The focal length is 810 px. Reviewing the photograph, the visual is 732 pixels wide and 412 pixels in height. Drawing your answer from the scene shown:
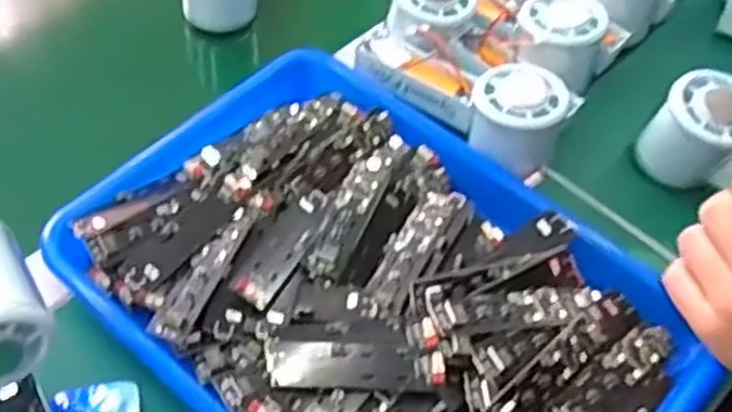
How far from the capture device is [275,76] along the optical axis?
566mm

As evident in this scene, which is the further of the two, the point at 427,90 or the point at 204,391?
the point at 427,90

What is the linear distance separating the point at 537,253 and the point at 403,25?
193 millimetres

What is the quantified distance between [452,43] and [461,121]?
61mm

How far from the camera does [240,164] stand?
52.5cm

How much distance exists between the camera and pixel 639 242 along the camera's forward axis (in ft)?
1.834

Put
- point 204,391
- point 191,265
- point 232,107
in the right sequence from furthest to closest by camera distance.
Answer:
point 232,107 > point 191,265 > point 204,391

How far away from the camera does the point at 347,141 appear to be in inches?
20.91

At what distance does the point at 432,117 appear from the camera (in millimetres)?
565

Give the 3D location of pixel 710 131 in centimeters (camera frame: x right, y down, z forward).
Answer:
(20.9, -4.5, 54.1)

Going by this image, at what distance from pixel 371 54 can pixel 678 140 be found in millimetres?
206

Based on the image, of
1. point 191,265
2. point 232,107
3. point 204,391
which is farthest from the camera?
point 232,107

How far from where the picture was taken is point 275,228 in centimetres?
48.6

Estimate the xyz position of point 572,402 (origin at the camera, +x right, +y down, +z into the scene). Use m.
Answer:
(0.105, 0.102, 0.442)

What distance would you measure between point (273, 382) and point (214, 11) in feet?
1.048

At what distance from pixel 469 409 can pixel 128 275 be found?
198mm

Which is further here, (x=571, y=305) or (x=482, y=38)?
(x=482, y=38)

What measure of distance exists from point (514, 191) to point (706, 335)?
0.135 meters

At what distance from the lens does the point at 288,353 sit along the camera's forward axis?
42.7 cm

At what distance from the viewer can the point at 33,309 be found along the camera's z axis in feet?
1.031

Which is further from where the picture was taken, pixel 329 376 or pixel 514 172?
pixel 514 172

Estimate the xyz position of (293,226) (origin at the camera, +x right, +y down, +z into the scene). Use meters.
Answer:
(-0.044, 0.012, 0.487)

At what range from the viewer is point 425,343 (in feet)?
1.463
